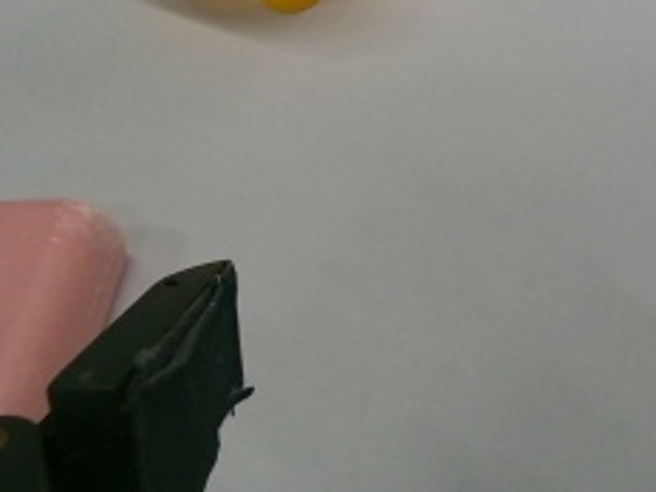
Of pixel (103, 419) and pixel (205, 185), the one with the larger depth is pixel (205, 185).
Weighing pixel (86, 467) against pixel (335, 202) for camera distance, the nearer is pixel (86, 467).
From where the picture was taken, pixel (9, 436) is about 2.7 in away.
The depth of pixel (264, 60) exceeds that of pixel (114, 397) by 7.7 in.
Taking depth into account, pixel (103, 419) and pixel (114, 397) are 0.1 in apart.
